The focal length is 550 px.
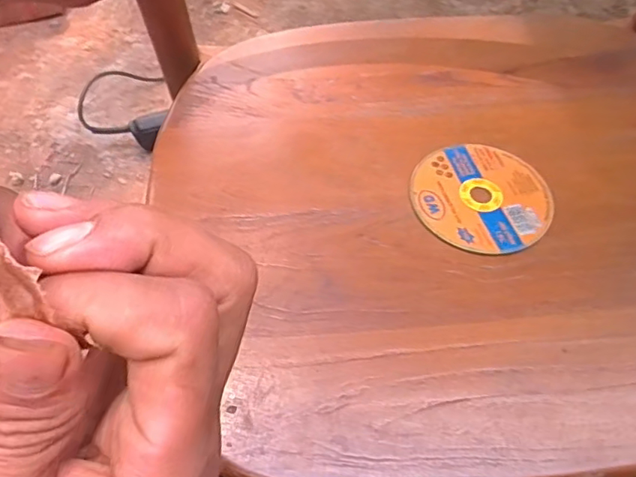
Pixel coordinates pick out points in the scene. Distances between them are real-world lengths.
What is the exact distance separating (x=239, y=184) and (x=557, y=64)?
30.9cm

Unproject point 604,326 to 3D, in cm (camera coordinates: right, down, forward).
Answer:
(17.9, 5.5, 34.5)

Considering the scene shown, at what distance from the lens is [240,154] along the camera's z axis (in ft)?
1.376

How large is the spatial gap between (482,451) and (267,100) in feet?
1.013

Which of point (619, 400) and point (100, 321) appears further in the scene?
point (619, 400)

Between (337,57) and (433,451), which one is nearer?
(433,451)

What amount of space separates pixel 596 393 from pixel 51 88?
1128 millimetres

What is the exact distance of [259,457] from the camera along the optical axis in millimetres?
288

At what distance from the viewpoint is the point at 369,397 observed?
1.024 ft

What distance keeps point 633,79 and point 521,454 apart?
34.8 centimetres

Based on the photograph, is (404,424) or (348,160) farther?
(348,160)

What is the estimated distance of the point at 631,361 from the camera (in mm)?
330

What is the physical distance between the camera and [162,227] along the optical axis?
13.4cm

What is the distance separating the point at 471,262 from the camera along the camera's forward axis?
373 millimetres

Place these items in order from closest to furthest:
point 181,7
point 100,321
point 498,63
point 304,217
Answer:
1. point 100,321
2. point 304,217
3. point 181,7
4. point 498,63

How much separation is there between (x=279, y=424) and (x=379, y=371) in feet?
0.214

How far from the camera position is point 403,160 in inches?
16.63

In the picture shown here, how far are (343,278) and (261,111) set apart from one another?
171 millimetres

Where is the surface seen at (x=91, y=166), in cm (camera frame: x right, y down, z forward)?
(-41.0, -13.1, 99.5)

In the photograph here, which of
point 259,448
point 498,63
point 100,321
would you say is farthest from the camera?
point 498,63

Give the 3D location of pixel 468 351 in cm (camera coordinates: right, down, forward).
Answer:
(9.1, 6.8, 33.4)

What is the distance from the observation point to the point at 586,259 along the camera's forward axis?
0.374 metres

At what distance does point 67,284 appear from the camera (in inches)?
4.78
